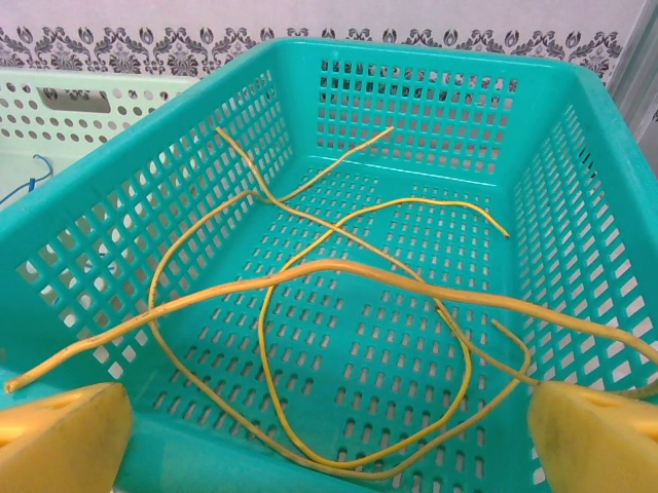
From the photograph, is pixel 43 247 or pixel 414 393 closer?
pixel 43 247

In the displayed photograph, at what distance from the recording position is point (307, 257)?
0.29m

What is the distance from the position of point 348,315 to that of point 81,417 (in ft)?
0.61

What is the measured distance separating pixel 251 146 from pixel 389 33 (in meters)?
0.19

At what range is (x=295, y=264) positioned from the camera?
0.29m

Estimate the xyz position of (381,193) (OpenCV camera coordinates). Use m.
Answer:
(0.046, -0.050, 0.352)

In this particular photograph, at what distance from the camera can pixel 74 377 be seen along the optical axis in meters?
0.18

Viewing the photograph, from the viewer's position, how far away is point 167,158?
0.24 meters

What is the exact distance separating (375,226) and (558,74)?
171mm

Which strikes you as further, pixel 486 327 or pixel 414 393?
pixel 486 327

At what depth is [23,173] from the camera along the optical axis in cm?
37.7

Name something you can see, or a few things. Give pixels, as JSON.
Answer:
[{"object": "yellow cables", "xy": [339, 265]}]

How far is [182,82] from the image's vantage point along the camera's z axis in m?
0.34

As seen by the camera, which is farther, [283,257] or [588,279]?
[283,257]

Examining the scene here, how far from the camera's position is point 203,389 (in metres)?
0.21

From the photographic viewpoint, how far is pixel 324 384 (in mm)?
220

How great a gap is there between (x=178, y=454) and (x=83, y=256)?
13.3 centimetres

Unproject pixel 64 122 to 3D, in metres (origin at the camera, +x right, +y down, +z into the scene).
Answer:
(-0.250, -0.121, 0.377)
